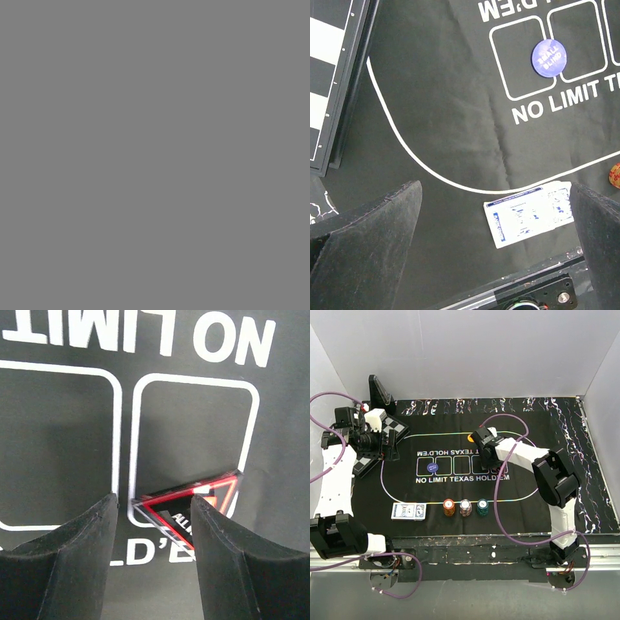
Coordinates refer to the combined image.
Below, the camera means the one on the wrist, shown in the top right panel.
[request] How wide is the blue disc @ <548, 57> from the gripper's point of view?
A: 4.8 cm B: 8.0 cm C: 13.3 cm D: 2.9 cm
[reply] A
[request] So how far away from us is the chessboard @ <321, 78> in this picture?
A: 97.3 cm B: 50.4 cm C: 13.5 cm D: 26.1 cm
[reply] D
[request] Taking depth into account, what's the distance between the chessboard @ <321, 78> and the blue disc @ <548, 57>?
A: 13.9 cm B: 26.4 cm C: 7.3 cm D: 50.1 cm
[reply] B
